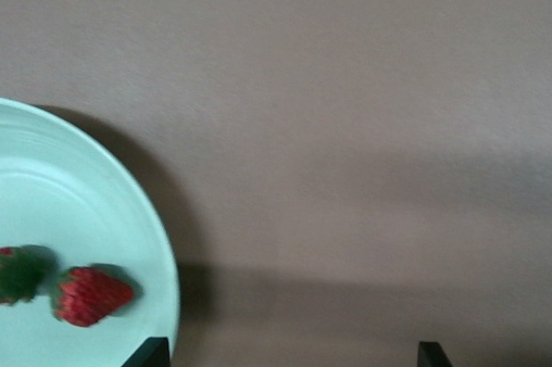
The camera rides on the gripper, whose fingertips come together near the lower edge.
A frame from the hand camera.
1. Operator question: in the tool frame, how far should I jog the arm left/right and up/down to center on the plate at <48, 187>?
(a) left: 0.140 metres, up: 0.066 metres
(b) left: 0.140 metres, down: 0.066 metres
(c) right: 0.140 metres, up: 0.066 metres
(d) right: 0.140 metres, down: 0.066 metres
(a)
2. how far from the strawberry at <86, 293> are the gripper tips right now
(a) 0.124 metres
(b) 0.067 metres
(a)
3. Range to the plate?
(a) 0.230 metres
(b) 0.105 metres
(a)
